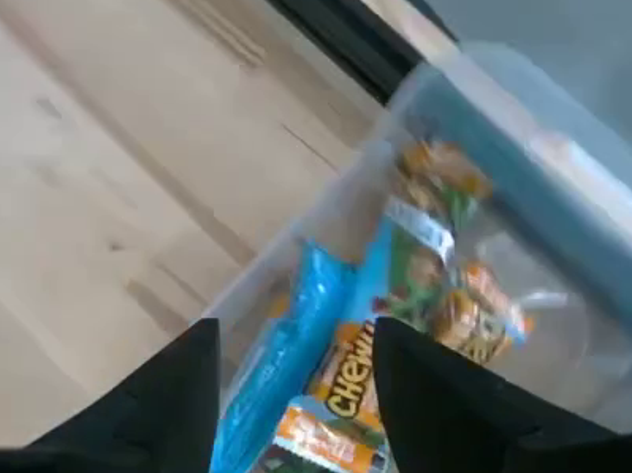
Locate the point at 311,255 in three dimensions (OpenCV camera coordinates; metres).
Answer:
(-0.003, 0.008, 0.207)

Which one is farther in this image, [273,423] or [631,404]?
[631,404]

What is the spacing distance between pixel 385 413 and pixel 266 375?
0.108 metres

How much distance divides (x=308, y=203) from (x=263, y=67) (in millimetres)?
66

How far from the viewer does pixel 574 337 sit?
0.235 meters

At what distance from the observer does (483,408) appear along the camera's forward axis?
0.068 metres

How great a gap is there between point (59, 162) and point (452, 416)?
0.209 m

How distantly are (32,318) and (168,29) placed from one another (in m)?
0.147

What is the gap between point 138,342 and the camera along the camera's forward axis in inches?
8.48

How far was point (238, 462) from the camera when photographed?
0.616 ft

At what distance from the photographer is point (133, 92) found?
228 millimetres

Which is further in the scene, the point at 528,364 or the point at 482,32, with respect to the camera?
the point at 482,32

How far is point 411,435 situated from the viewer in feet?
0.280

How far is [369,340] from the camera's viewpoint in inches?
7.77

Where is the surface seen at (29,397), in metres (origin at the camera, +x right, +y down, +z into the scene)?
(-0.126, 0.071, 0.207)

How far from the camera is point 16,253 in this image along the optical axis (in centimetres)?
21.4

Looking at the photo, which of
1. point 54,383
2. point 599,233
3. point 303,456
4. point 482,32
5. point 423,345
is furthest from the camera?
point 482,32

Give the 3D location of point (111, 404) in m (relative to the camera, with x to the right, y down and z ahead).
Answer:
(-0.027, 0.022, 0.064)

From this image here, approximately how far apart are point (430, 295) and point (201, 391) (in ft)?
0.449

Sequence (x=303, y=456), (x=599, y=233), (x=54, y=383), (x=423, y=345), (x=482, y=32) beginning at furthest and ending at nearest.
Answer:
(x=482, y=32) → (x=599, y=233) → (x=54, y=383) → (x=303, y=456) → (x=423, y=345)

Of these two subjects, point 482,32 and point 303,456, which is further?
point 482,32

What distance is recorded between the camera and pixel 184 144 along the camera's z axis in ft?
0.747

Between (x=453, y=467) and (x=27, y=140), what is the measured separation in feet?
0.738
